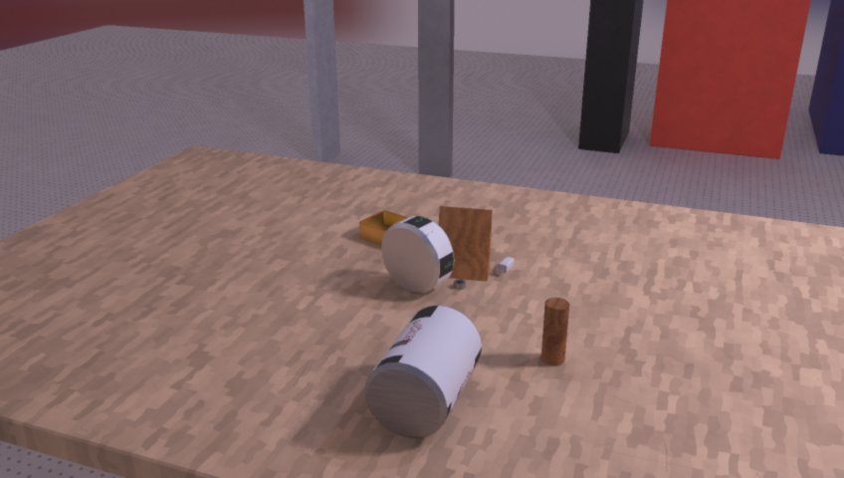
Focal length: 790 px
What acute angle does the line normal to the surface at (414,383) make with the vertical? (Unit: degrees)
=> 90
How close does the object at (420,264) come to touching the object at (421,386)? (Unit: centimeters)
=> 12.3
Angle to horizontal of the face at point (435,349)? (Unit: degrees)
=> 24
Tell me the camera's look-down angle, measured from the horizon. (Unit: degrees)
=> 25
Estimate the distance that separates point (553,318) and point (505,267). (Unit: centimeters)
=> 20.4
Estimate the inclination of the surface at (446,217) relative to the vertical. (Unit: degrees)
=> 20
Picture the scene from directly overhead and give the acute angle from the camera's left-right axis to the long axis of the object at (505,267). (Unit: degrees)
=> 61
